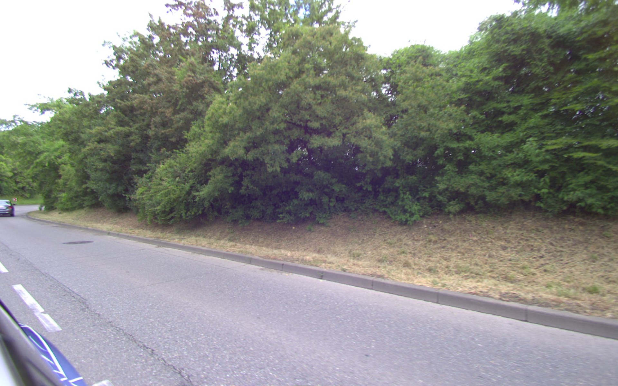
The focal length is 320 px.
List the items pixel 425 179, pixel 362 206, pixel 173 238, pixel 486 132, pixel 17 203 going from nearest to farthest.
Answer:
pixel 486 132
pixel 425 179
pixel 362 206
pixel 173 238
pixel 17 203

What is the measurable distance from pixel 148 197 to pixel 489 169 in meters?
12.3

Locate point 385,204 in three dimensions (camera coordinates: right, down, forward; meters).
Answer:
(2.09, 0.30, 8.30)

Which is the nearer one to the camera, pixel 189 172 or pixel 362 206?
pixel 362 206

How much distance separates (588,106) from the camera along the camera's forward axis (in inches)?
244

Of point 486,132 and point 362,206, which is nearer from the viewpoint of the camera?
point 486,132

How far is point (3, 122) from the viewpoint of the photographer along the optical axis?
2740 cm

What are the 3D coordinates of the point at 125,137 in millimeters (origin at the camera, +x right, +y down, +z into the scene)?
(-9715, -2851, 17455)

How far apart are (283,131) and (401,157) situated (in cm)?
305

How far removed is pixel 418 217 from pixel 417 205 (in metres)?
0.35

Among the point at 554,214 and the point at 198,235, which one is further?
the point at 198,235

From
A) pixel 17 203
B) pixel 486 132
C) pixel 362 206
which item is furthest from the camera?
pixel 17 203

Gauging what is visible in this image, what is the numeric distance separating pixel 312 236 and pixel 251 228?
2.66 m

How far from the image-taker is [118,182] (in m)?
17.6

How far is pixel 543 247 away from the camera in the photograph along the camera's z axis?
5528 mm

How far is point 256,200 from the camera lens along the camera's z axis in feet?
35.4

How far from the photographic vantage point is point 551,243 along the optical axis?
5.55 meters

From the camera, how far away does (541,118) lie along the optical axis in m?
6.18

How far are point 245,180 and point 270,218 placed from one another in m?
1.42

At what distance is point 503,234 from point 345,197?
424 cm

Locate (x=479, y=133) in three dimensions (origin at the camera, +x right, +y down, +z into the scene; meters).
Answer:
(3.79, -1.23, 6.95)

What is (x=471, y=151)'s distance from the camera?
22.8 ft

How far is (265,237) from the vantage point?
31.1ft
